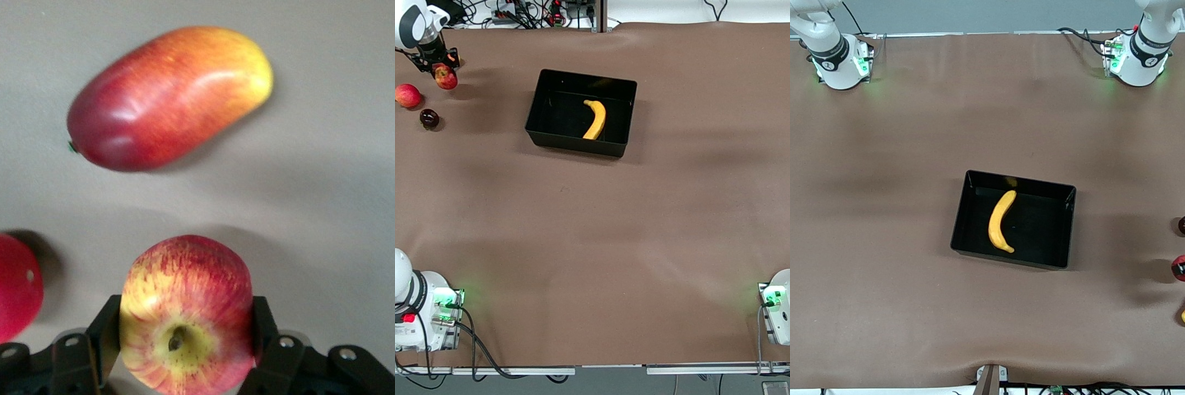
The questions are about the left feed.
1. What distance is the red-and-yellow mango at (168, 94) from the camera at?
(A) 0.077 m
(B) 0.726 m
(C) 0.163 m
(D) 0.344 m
(C) 0.163 m
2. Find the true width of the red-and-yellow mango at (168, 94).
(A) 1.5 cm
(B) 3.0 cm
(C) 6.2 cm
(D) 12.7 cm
(C) 6.2 cm
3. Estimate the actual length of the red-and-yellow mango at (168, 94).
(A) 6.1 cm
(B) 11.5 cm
(B) 11.5 cm
